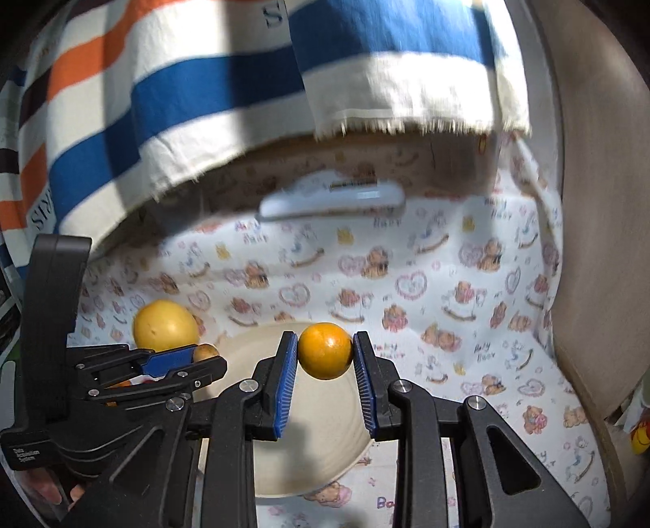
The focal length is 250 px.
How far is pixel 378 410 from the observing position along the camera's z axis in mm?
69

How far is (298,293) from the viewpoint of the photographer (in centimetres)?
28.2

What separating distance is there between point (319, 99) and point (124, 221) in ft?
1.250

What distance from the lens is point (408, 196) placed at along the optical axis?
0.236 metres

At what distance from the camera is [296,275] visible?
26.9cm

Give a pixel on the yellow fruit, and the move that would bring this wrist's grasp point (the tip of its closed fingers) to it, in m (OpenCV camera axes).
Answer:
(164,325), offset (-0.179, 0.020, 0.101)

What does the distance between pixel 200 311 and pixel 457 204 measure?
1.105 ft

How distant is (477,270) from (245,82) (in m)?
0.313

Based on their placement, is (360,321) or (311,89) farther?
(360,321)

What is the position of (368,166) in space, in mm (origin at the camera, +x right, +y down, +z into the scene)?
(59, -145, 312)

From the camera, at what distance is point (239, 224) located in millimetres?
248

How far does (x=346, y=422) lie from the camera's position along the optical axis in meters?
0.184

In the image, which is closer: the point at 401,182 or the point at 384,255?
the point at 384,255

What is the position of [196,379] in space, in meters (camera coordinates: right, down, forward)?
(-0.083, 0.068, 0.135)

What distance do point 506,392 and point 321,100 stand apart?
1.046 ft

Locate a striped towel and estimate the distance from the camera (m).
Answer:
(182, 89), 0.139 m

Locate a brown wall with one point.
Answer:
(601, 202)

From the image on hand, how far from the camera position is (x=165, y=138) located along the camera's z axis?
0.151 m

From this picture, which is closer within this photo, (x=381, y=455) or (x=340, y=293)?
(x=381, y=455)

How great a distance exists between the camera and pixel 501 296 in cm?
23.1

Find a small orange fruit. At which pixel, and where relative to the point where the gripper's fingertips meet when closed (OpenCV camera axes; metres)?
(325, 350), offset (-0.001, -0.001, -0.018)
